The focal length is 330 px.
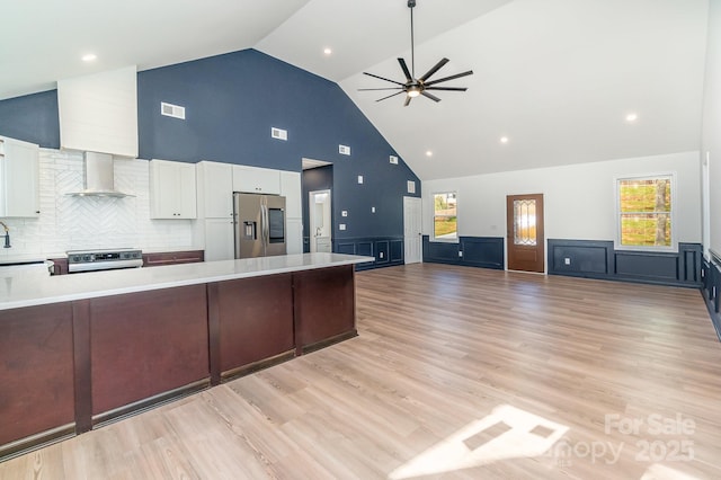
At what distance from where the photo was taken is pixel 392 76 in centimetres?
684

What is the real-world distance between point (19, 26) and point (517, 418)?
4.58 m

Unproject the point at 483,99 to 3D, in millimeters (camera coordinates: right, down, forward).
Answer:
(2427, -2759, 6539)

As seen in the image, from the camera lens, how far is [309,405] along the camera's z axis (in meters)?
2.27

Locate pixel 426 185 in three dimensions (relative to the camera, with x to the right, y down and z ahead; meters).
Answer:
(1.99, -1.65, 10.02)

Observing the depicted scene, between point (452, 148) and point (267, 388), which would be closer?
point (267, 388)

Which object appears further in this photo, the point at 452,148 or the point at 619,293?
the point at 452,148

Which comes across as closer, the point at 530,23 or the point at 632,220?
the point at 530,23

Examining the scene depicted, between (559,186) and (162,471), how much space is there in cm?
834

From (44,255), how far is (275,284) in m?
3.27

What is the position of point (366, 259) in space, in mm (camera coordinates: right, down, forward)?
(66, 209, 3523)

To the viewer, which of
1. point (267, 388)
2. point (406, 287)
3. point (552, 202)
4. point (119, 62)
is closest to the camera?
point (267, 388)

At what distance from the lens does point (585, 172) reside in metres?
7.14

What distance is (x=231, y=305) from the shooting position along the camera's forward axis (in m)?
2.66

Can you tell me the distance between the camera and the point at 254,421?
208 centimetres

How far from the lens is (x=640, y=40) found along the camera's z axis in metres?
4.60

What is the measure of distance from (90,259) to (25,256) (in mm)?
649

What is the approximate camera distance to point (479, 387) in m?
2.48

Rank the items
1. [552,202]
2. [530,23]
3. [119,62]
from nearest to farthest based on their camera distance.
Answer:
[119,62] < [530,23] < [552,202]

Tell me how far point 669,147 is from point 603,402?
6.19 metres

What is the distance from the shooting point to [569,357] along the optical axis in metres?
2.99

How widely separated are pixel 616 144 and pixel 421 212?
16.1 feet

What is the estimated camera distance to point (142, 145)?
15.8 feet
